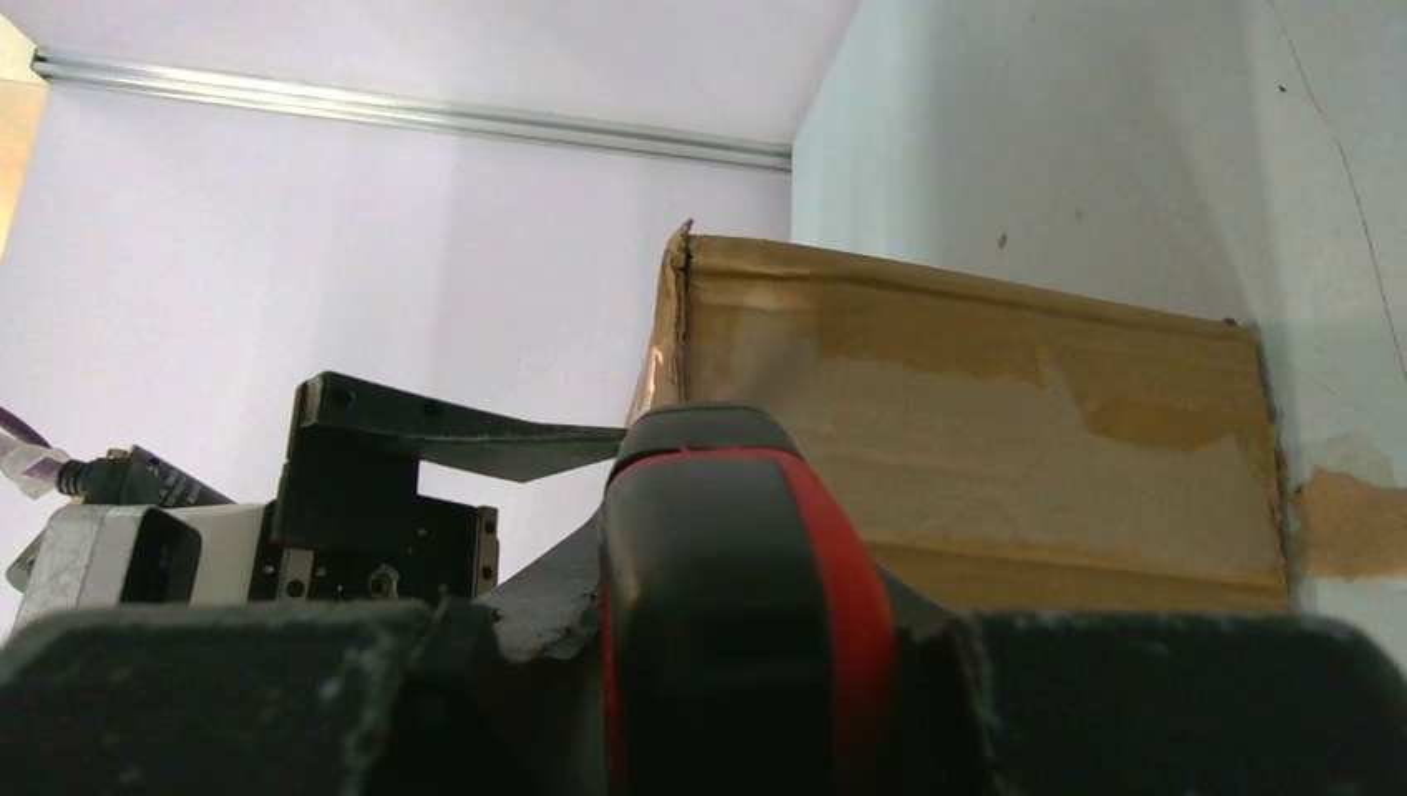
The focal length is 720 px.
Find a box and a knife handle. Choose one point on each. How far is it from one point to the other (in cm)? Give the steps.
Box: at (996, 415), depth ≈ 22.3 cm
Knife handle: at (730, 581), depth ≈ 5.9 cm
Gap across the image ≈ 8.8 cm
Depth gap = 22.3 - 5.9 = 16.4 cm
Straight-line distance = √(gap across the image² + depth gap²) = √(8.8² + 16.4²) = 18.6 cm
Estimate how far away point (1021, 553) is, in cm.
21.1
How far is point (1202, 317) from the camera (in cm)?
26.7
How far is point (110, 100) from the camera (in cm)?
88.5
